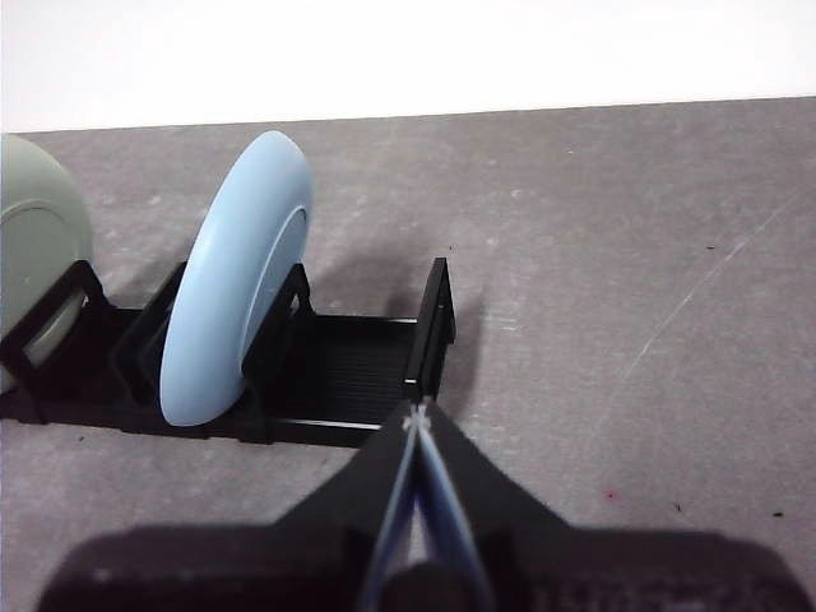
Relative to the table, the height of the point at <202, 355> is 4.8 in.
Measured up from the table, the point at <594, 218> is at 0.0 in.
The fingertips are 8.7 in off the table.
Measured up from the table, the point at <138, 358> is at 2.6 in.
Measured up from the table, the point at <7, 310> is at 3.5 in.
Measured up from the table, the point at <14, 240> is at 5.1 in.
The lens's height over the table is 13.0 in.
